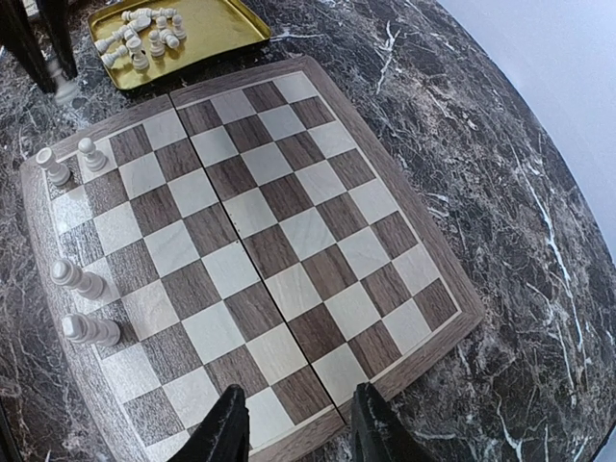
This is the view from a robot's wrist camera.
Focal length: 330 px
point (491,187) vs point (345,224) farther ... Point (491,187).
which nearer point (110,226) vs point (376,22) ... Point (110,226).
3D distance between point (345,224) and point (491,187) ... 8 inches.
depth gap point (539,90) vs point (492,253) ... 4 inches.
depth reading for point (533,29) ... 14 inches.
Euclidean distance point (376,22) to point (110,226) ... 16 inches.
